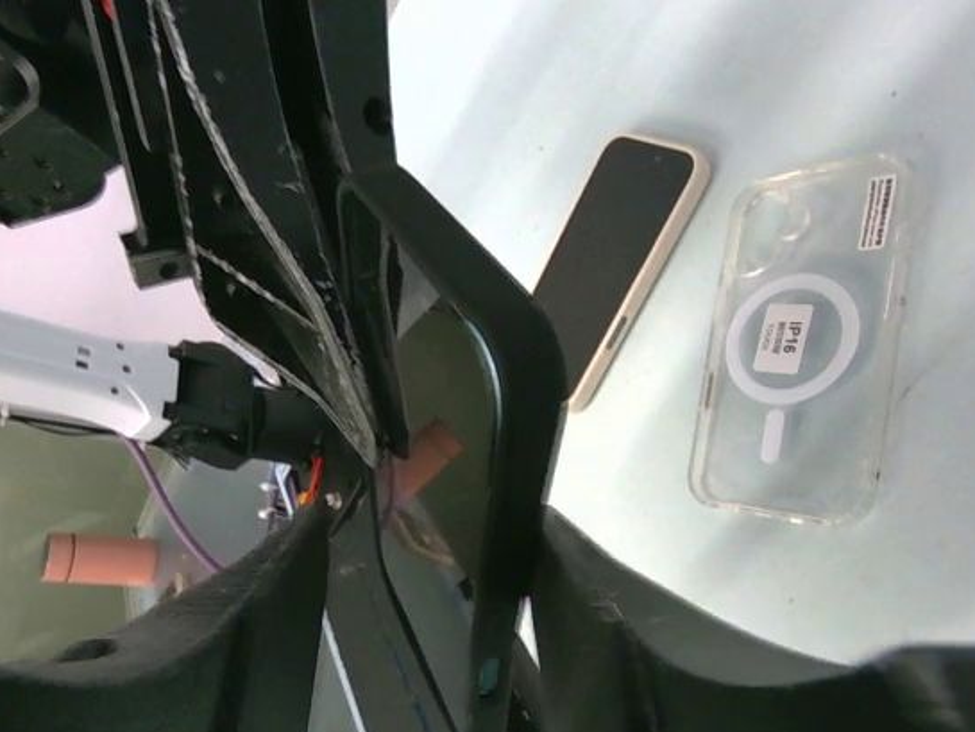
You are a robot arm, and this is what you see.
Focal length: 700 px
Operator: Compare the depth of the case and the phone; which is closer to the camera?
Robot: The case, by the look of it.
Operator: What would you say the width of the case is? Measure in centimeters.
Robot: Around 7.7 cm, I'd say.
Operator: How far is the phone seen at column 646, row 187 away from the case seen at column 809, row 299? Measure in centimeters.
Robot: Roughly 11.5 cm in a straight line.
Operator: Give me a length estimate for the case. Measure in centimeters.
Robot: My estimate is 15.3 cm.
